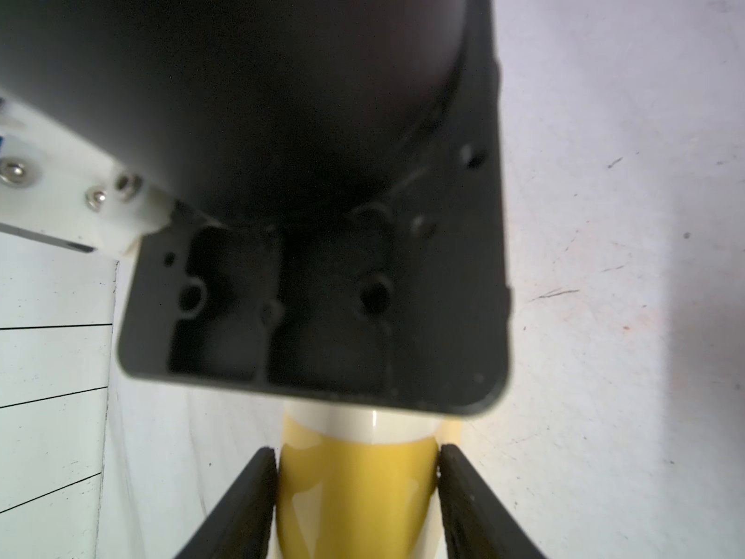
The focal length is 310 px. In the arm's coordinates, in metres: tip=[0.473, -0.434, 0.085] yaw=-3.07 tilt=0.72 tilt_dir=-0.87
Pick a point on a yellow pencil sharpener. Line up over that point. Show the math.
Yellow pencil sharpener: at (357, 484)
Where the gripper would land: (339, 456)
Gap right in the picture ≈ 0.014 m
Gap up in the picture ≈ 0.004 m
Picture right, in the arm's axes = (cos(yaw), sin(yaw)) = (cos(-3.07), sin(-3.07)) = (-0.997, -0.072)
Picture up, in the arm's axes = (-sin(yaw), cos(yaw)) = (0.072, -0.997)
Move = gap right × picture right + gap up × picture up = 0.014 × (-0.997, -0.072) + 0.004 × (0.072, -0.997) = (-0.014, -0.005) m
Target = tip + move = (0.473, -0.434) + (-0.014, -0.005) = (0.459, -0.439) m
Length of the move = √((-0.014)² + (-0.005)²) = 0.015 m
Lined up before the move (within 0.02 m)? 0.015 < 0.02, so yes
